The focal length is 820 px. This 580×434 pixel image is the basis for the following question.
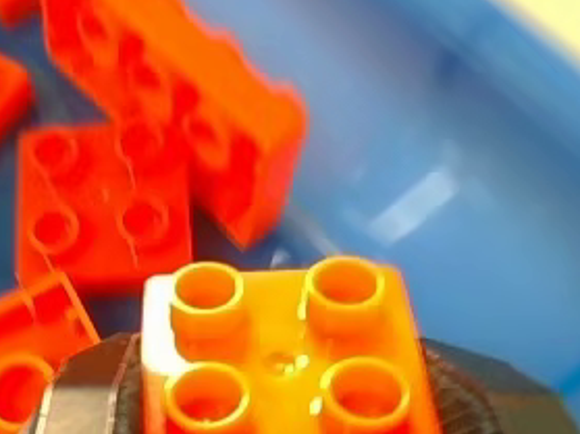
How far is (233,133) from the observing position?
145 mm

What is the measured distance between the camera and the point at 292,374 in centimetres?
8.9

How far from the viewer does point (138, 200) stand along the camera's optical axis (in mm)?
151

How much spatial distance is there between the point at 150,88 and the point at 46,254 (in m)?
0.04

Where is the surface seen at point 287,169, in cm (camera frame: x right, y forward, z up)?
(-0.1, 15.2, 0.8)

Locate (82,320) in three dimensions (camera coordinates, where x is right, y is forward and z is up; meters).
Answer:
(-0.036, 0.137, -0.018)

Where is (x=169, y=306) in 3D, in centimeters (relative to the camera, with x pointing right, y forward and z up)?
(-1.4, 9.3, -1.0)

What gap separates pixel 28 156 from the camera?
0.515ft

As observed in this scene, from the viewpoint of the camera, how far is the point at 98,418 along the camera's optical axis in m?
0.07

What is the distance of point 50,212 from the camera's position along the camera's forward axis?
0.486ft

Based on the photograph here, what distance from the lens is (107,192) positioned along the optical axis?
156 mm

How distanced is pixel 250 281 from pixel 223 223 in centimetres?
6.6

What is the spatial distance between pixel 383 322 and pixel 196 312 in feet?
0.07

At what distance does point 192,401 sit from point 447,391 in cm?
2.6

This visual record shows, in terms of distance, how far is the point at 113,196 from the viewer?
0.510ft

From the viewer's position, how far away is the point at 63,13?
6.79 inches
